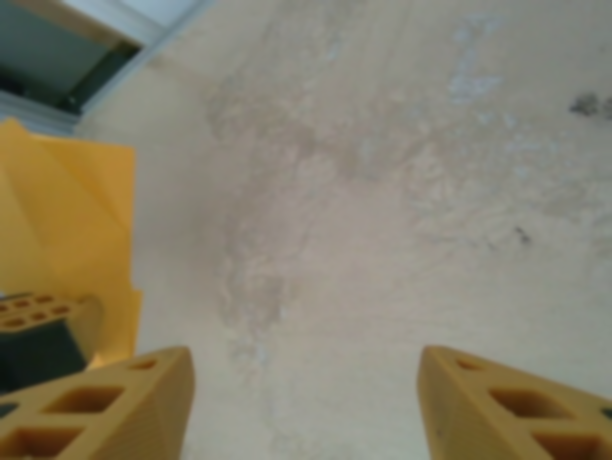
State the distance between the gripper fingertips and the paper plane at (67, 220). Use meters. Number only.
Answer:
0.212
